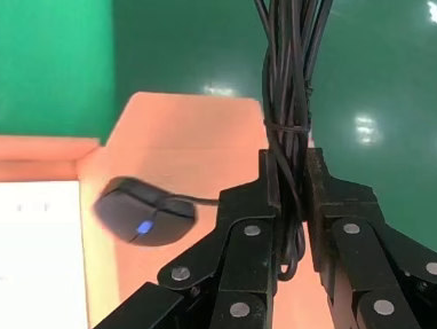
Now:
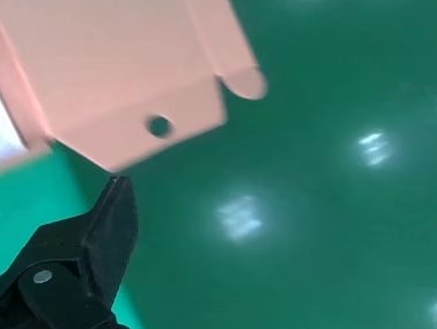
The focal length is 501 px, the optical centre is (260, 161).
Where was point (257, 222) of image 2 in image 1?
out of view
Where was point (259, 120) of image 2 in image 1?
out of view
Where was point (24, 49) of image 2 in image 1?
out of view
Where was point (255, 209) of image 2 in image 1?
out of view
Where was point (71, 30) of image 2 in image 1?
out of view
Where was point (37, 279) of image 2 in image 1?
on the gripper
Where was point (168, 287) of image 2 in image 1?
out of view
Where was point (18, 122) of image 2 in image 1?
out of view
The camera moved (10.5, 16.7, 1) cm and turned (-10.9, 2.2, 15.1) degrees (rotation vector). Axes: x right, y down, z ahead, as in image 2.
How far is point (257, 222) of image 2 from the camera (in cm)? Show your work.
Match in image 1: out of view, so can't triangulate
Estimated depth ≈ 58.9 cm
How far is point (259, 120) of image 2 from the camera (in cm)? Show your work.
Match in image 1: out of view, so can't triangulate
Estimated depth ≈ 62.9 cm
